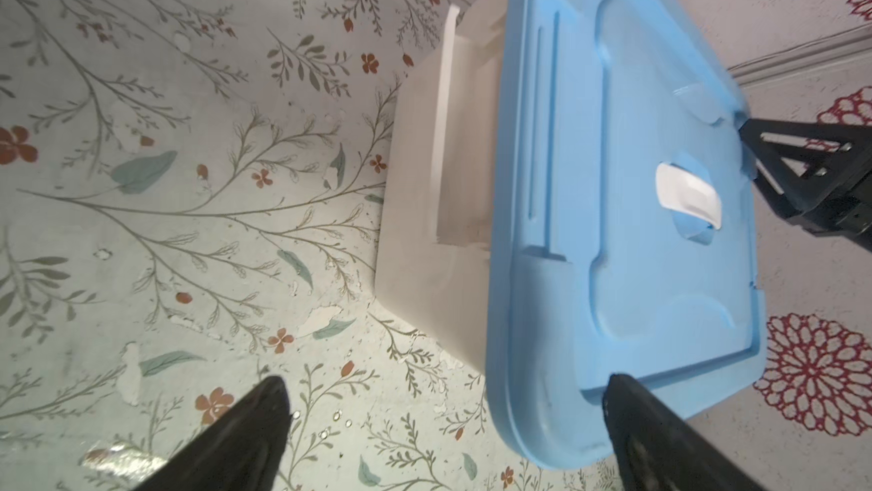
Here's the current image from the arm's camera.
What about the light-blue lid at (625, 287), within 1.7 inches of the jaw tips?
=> No.
